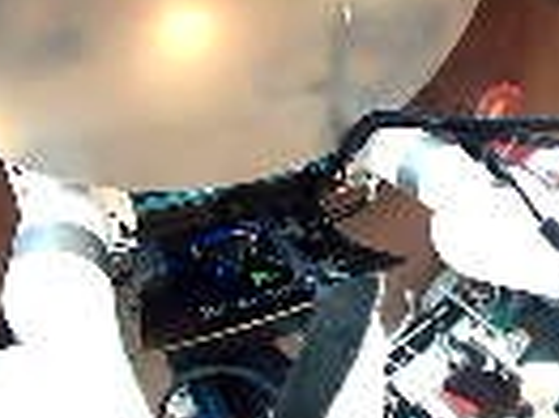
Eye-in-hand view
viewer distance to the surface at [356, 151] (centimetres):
42.8
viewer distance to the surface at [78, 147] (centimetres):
27.5
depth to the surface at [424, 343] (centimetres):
318.5
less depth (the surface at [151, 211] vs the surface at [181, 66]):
surface at [181, 66]
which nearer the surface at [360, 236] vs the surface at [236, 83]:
surface at [236, 83]
